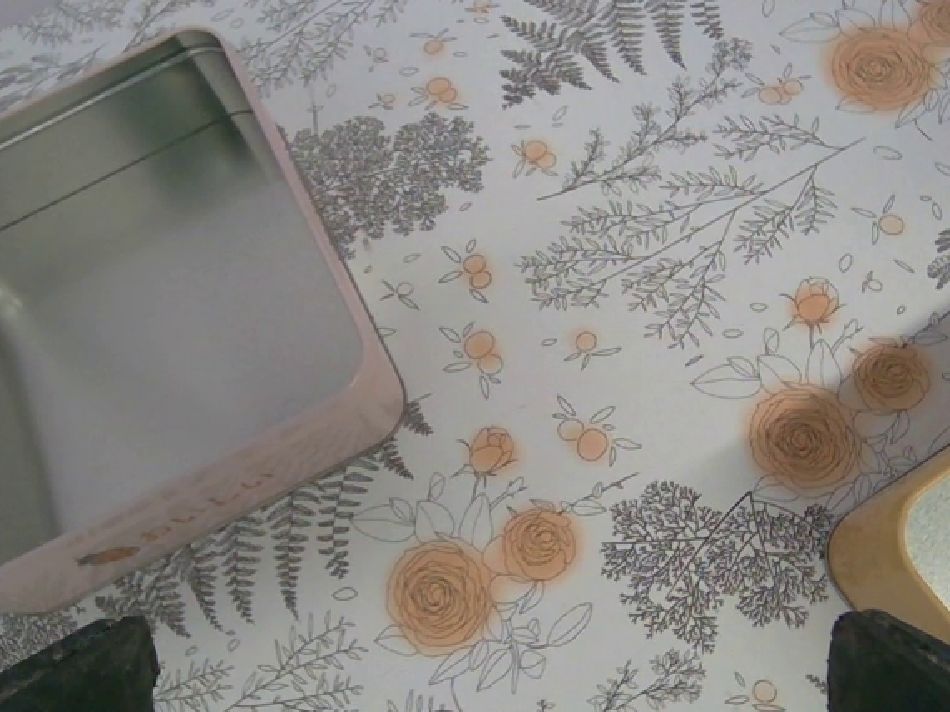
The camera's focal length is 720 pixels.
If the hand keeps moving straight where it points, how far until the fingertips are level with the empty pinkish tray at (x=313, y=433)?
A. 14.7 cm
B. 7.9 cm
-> A
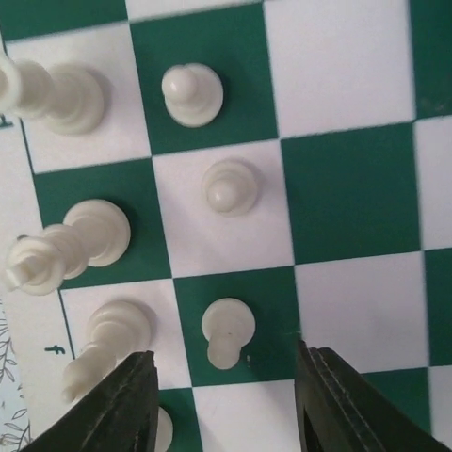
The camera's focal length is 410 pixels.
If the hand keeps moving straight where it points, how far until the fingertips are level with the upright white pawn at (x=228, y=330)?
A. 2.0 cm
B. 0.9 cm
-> A
